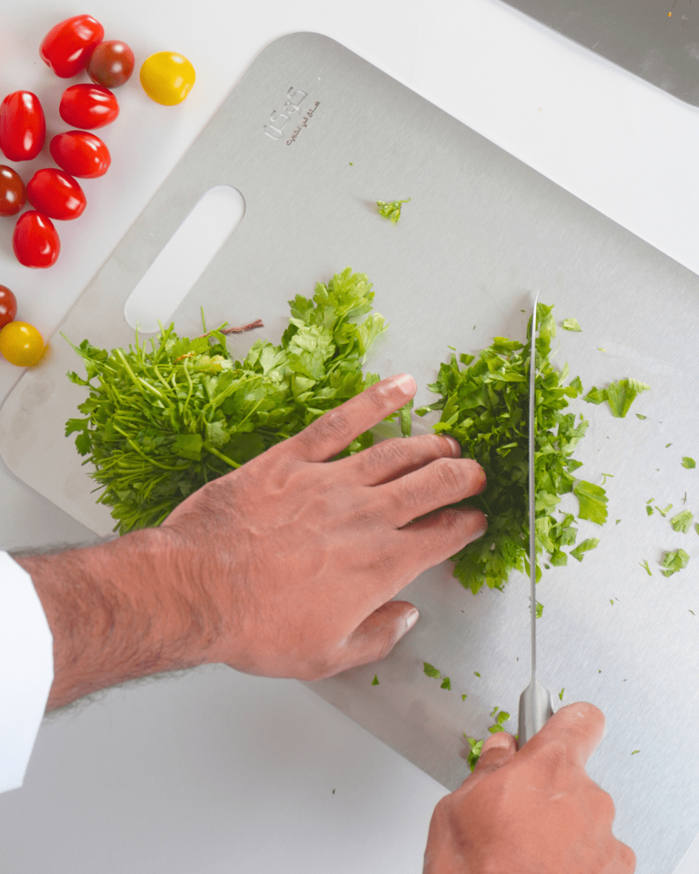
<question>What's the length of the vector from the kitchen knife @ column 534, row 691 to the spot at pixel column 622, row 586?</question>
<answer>~10.1 cm</answer>
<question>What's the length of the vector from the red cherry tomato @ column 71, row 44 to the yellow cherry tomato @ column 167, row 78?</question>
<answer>~5.7 cm</answer>
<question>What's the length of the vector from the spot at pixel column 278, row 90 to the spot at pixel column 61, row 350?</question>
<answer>~19.1 cm</answer>
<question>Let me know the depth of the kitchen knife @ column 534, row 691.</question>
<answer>~38.6 cm</answer>
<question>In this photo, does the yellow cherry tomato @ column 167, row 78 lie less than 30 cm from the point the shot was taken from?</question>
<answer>No</answer>
